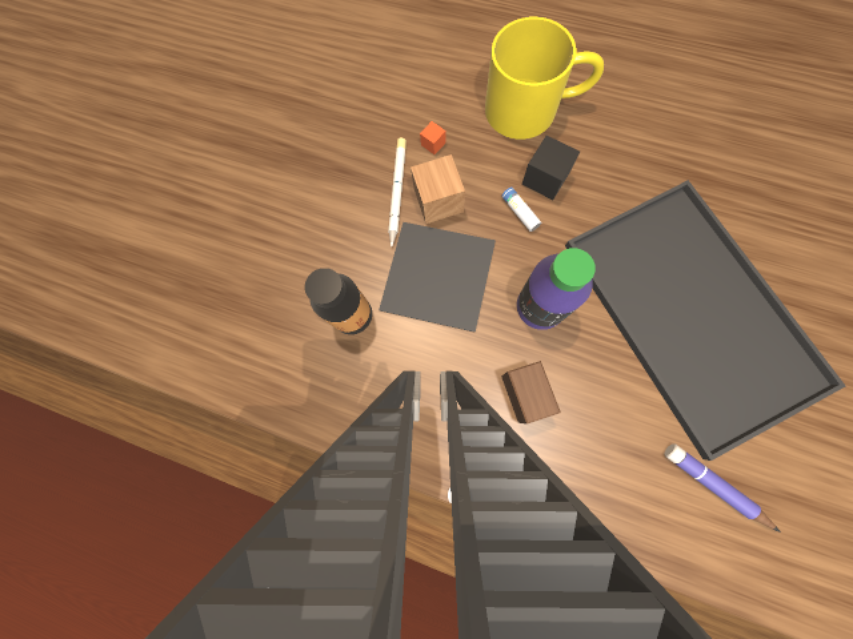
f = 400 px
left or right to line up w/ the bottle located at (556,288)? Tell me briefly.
Hmm, right.
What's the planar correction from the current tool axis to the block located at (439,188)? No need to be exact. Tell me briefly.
1 centimetre right and 5 centimetres up, then it's aligned.
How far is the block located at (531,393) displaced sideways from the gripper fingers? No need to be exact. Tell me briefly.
For the block located at (531,393): 9 centimetres right.
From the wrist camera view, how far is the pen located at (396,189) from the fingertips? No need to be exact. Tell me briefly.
35 centimetres from the fingertips.
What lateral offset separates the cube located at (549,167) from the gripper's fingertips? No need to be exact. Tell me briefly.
Looks like 12 centimetres right.
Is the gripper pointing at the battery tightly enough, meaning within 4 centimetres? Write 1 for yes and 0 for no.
0
